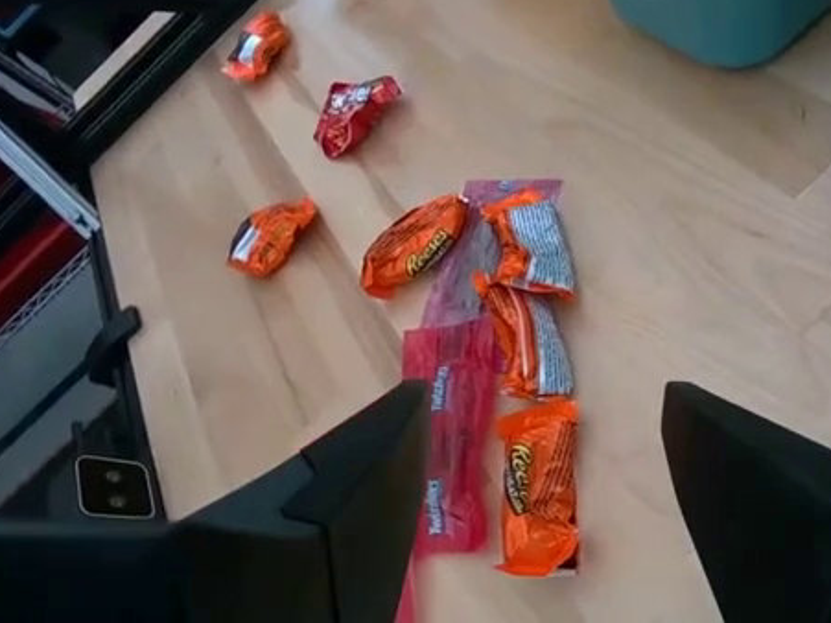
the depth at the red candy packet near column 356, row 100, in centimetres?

I'd estimate 41.9 centimetres.

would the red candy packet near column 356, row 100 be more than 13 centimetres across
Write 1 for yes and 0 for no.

0

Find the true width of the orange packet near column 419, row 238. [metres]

Somewhere near 0.034 metres.

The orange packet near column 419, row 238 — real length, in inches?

around 2.9 inches

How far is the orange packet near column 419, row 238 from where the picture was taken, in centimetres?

I'd say 33.8 centimetres.

